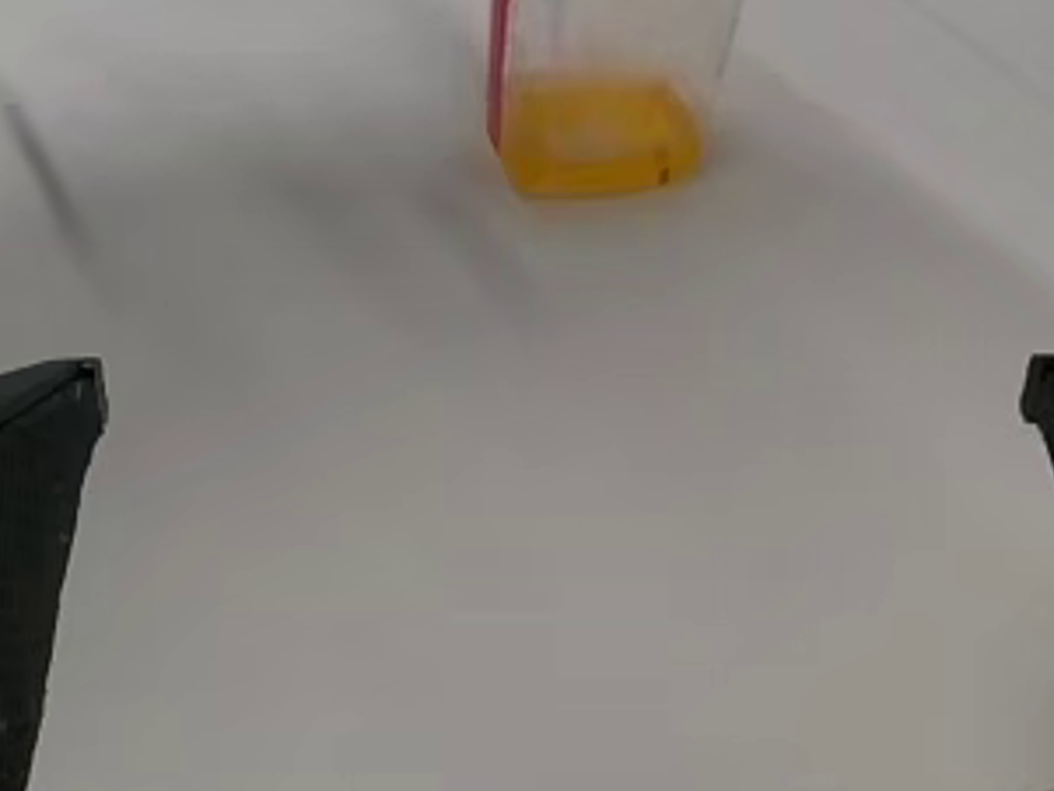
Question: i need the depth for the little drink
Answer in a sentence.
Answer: The camera is separated from the little drink by 35.0 cm.

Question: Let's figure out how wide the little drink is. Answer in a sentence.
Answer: The true width of the little drink is 3.2 cm.

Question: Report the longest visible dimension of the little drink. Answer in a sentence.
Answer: The object referred to as the little drink is roughly 5.2 cm long.

